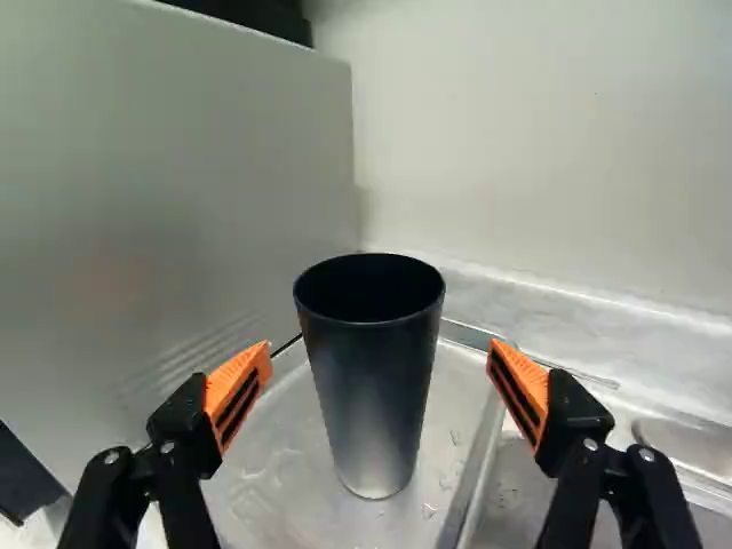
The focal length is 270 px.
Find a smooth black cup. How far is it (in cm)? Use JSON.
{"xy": [373, 394], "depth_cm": 14.6}
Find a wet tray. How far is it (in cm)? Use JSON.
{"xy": [269, 486], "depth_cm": 21.6}
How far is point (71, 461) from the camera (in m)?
0.174
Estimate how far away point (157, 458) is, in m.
0.099
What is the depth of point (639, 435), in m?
0.247
